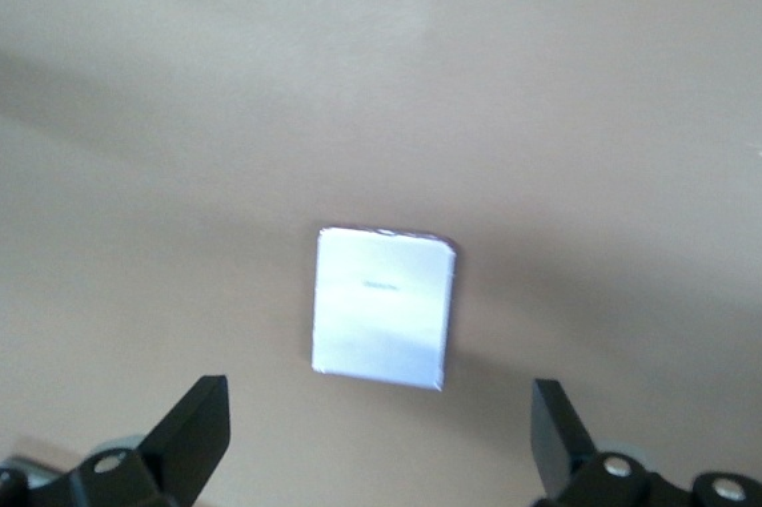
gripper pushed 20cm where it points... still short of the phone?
No.
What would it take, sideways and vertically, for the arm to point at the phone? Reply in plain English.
Go 0.7cm to the left and 0.4cm up.
